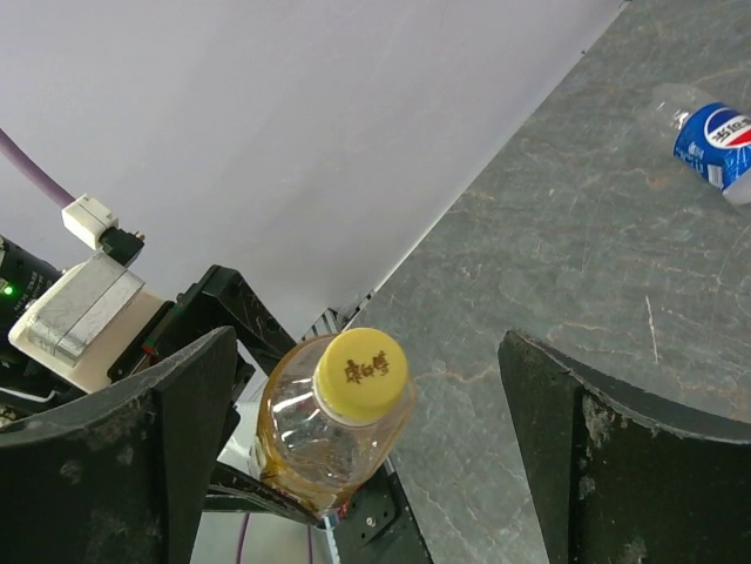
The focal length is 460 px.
Lateral offset, tool tip to the yellow cap at 364,369, in cm?
Left 0.1 cm
